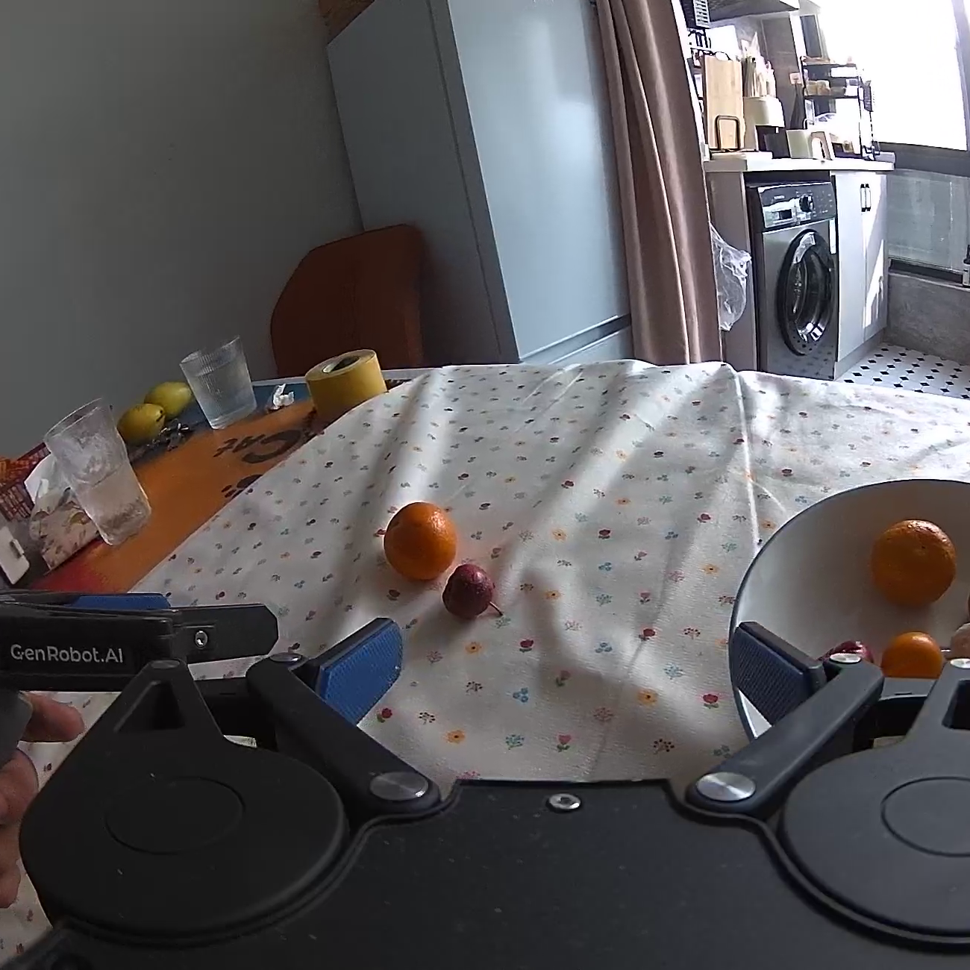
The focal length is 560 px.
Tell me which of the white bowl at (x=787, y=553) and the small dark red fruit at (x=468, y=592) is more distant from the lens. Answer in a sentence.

The small dark red fruit is the more distant one.

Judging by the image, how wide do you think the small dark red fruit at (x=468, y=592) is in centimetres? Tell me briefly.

Probably around 2.7 cm.

